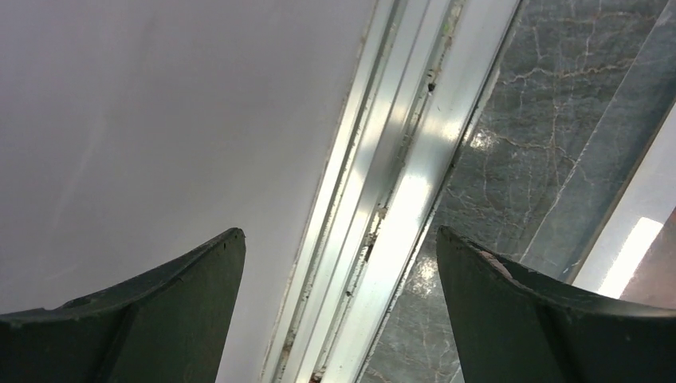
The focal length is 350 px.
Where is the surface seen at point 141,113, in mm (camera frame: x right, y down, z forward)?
(-63, -25, 106)

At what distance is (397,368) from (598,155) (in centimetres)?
14.4

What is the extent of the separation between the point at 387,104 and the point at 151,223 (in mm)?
135

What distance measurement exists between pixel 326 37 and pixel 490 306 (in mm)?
148

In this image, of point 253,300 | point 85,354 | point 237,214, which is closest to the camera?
point 85,354

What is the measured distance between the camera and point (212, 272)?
0.111 metres

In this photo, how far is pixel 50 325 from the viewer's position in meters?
0.050

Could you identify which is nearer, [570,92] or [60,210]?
[60,210]

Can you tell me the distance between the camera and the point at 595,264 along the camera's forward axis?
141 millimetres

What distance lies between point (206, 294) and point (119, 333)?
0.041m

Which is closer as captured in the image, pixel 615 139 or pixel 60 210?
pixel 60 210

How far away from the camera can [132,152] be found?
0.359 ft

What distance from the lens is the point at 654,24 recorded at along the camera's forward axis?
121mm

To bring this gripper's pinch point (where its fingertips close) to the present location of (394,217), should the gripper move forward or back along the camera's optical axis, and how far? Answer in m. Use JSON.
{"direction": "forward", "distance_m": 0.042}

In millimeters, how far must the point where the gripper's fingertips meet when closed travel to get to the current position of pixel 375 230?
58

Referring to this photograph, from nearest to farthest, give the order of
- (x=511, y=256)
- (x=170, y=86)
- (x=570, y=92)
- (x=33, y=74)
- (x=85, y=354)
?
(x=85, y=354) → (x=33, y=74) → (x=170, y=86) → (x=570, y=92) → (x=511, y=256)

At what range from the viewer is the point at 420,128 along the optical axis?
0.178 meters

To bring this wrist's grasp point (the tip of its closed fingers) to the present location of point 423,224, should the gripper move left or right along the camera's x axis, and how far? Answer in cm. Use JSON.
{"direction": "right", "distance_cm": 4.2}

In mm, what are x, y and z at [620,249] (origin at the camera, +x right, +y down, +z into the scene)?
(110, 22, 136)

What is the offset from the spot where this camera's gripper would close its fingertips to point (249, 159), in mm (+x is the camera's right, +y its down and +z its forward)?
(-43, -34, 17)

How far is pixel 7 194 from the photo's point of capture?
0.084m

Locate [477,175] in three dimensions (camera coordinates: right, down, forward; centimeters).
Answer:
(6.0, -0.8, 15.5)

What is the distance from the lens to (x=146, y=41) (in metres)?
0.098

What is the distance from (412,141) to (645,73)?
0.095 m

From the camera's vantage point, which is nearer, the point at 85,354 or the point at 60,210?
the point at 85,354

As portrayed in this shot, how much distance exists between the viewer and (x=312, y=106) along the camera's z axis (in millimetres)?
198

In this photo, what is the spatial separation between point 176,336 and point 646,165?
16.8cm
